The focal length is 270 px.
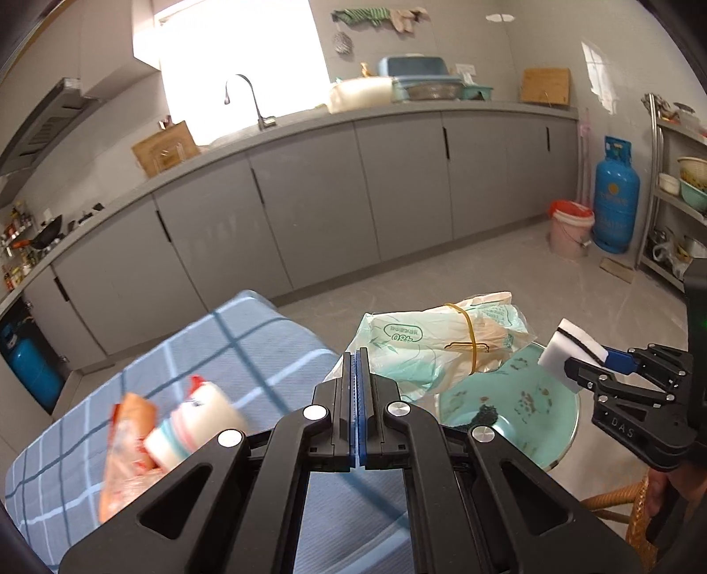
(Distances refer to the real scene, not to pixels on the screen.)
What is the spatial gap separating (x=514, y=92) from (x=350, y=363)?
2.429m

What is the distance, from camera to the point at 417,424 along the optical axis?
70 millimetres

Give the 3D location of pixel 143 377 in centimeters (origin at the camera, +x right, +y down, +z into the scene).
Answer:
(-31.8, 13.5, 31.5)

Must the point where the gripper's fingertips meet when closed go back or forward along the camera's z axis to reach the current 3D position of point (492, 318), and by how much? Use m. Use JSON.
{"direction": "forward", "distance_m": 0.031}

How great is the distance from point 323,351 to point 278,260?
0.889 metres

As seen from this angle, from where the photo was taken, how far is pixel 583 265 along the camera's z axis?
3.366 ft

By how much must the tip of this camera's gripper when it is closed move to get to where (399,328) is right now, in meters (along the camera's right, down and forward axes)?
(0.025, -0.015, 0.006)

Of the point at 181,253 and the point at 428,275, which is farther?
the point at 428,275

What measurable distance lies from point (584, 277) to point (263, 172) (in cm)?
152.4

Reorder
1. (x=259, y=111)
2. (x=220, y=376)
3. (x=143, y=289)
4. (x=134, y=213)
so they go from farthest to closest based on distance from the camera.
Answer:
(x=259, y=111), (x=143, y=289), (x=134, y=213), (x=220, y=376)

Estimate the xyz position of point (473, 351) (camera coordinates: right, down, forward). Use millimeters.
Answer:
(71, 36, 145)

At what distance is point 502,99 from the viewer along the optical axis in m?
1.446

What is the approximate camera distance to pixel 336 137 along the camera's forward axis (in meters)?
0.935

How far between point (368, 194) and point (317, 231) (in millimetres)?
267

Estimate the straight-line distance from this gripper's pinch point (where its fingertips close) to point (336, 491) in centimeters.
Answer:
13.4

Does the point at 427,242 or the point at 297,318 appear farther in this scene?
the point at 427,242

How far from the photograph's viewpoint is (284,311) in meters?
1.248

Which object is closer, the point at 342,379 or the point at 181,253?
the point at 342,379

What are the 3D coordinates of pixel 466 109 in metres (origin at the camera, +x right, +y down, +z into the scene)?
(0.530, -0.828, 0.965)

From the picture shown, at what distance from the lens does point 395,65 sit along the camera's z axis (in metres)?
1.080

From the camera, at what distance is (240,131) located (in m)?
1.238

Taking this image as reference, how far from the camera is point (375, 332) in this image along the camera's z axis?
13.4 cm

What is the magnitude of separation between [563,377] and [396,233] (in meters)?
1.102

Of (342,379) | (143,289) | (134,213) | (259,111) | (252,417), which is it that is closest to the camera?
(342,379)

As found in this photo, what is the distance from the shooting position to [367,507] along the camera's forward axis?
158 millimetres

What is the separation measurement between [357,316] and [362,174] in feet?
1.918

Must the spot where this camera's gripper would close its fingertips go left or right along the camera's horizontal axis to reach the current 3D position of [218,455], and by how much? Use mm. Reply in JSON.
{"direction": "left", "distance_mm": 34}
